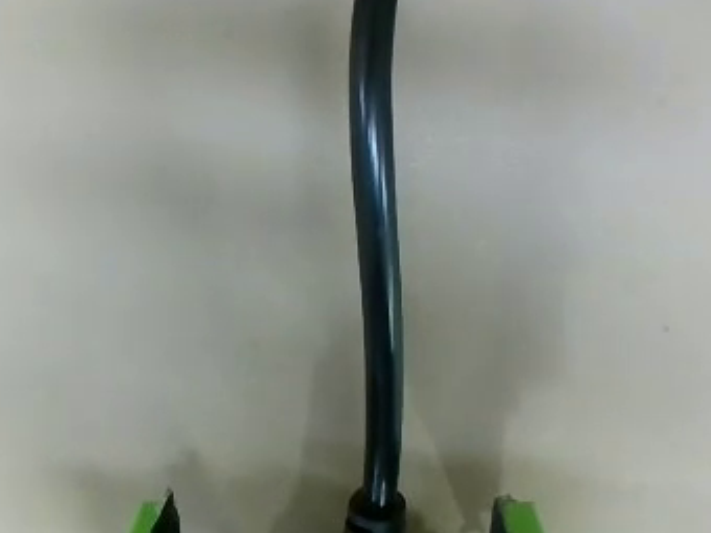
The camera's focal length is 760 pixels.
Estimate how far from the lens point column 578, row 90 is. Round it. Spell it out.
fourteen centimetres

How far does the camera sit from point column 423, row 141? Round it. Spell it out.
fifteen centimetres

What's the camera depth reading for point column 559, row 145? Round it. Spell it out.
fifteen centimetres

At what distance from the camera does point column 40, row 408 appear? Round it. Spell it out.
sixteen centimetres

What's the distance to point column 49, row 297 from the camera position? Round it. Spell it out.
fifteen centimetres

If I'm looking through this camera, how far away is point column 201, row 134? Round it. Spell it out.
fifteen centimetres

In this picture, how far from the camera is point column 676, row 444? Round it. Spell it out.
sixteen centimetres

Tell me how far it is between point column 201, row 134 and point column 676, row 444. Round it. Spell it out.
twelve centimetres

